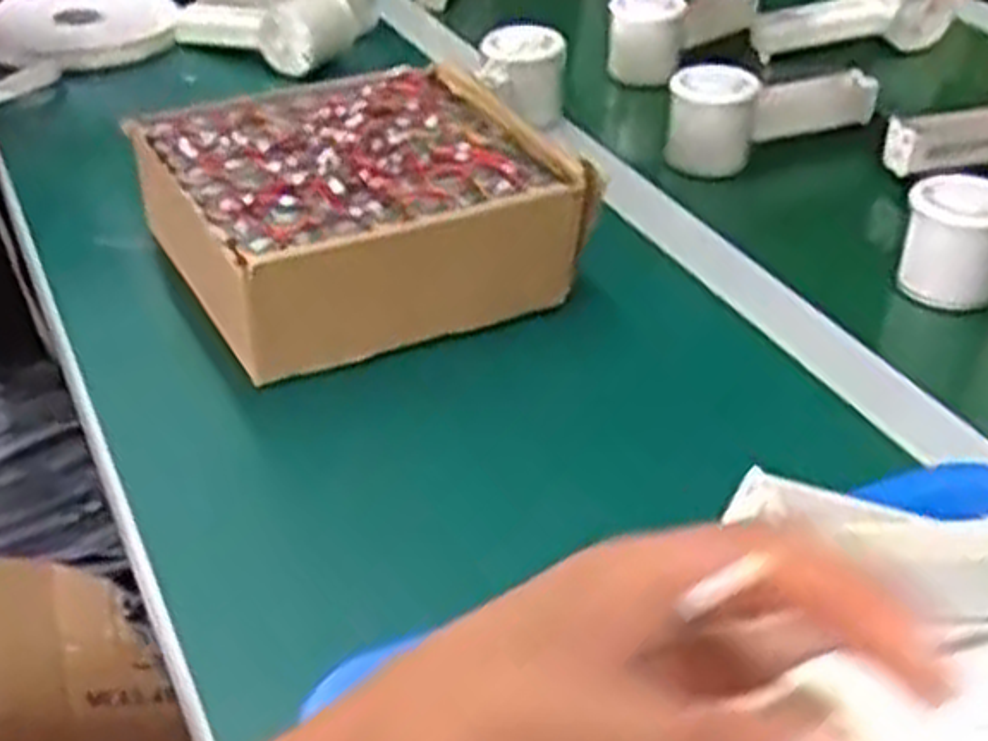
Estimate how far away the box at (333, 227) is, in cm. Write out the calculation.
Edges: (174, 269), (593, 167)
Actual size ≈ 24.5 cm
Size in pixels = sqrt((593 - 174)^2 + (269 - 167)^2) = 431 px
Focal length ≈ 1320 px
Depth = focal length * actual size / size in pixels = 1320 * 24.5 / 431 = 75.0 cm
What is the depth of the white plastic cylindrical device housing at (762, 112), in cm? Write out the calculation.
Edges: (667, 113), (869, 121)
Actual size ≈ 14.3 cm
Size in pixels = sqrt((869 - 667)^2 + (121 - 113)^2) = 202 px
Depth = focal length * actual size / size in pixels = 1320 * 14.3 / 202 = 93.4 cm
